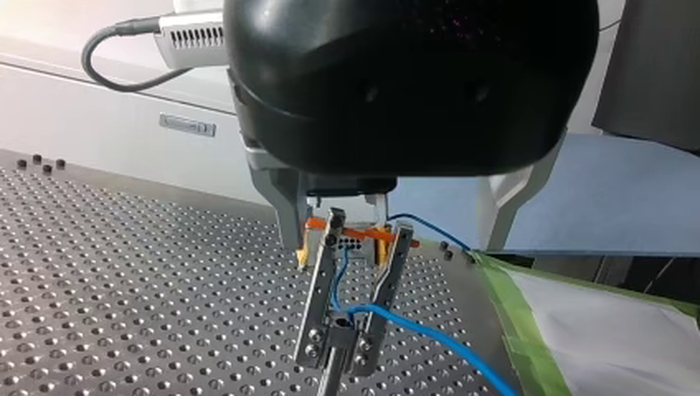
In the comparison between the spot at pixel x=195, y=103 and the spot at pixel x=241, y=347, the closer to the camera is the spot at pixel x=241, y=347.
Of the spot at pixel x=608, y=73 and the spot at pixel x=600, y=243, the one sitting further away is the spot at pixel x=608, y=73.
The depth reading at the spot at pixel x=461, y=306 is 20.0 inches.
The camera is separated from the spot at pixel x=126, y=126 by 42.5 inches.
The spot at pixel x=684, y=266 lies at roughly 38.0 inches from the camera.
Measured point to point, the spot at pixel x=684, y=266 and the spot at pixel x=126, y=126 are 45.8 inches apart.
